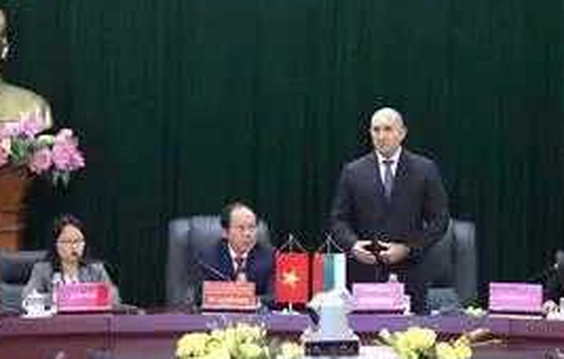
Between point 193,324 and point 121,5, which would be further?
point 121,5

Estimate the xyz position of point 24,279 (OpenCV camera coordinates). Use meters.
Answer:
(-1.21, 0.47, 8.31)

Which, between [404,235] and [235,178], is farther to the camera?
[235,178]

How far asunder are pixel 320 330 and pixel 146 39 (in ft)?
16.5

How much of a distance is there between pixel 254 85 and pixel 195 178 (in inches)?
25.1

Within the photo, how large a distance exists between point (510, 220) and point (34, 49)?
2.91 m

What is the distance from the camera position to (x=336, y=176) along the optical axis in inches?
404

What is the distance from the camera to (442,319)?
7.41m

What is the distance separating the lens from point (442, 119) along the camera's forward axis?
1025 cm

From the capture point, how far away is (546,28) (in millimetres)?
10219

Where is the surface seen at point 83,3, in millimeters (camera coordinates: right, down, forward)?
(-1134, -1008, 10145)

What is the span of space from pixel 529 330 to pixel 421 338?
2666 millimetres

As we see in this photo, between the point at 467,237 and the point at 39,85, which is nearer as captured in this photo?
the point at 467,237

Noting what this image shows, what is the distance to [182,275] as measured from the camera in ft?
27.4

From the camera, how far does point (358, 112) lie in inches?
403

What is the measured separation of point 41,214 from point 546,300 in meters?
3.24

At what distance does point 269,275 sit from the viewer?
8.12 meters

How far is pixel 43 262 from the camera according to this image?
804 centimetres

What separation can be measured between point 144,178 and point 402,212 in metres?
2.45

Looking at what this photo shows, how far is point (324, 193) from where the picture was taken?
33.7 ft

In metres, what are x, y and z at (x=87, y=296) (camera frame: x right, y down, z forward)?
(-0.83, 0.50, 7.61)
